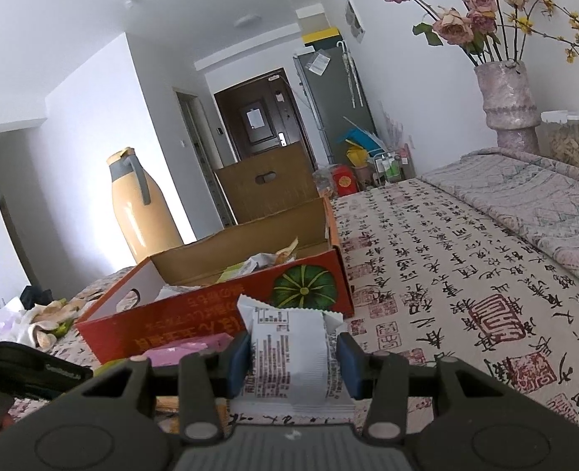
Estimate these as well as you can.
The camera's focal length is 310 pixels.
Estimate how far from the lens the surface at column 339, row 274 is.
Approx. 0.9 feet
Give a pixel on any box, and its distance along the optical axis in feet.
column 209, row 324, 0.9 feet
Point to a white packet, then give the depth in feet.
column 289, row 349, 0.4 feet
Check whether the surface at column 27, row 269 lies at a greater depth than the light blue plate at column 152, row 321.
I can't spot any light blue plate.
